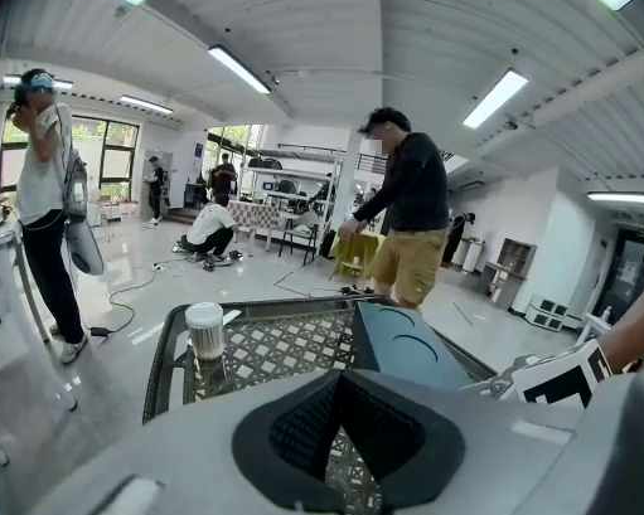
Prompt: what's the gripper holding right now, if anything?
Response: nothing, it looks empty

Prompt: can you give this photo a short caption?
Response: a gripper's-eye view of a bright white workshop with several people busy around the room.

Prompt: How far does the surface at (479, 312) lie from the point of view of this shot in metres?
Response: 2.23 m

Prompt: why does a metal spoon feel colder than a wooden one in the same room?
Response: metal conducts heat away from your hand faster than wood does, so it feels colder even at the same temperature.

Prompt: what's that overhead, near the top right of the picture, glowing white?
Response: it's a long ceiling light.

